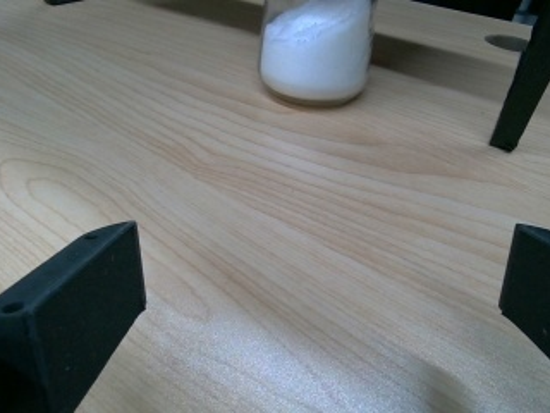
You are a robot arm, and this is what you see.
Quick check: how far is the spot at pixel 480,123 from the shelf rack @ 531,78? 7.1 cm
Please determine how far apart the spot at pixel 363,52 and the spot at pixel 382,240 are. 17.6 cm
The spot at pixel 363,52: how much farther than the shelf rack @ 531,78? 5.6 cm
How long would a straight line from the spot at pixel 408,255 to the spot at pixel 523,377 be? 7.5 cm
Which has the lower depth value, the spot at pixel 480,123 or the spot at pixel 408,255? The spot at pixel 408,255
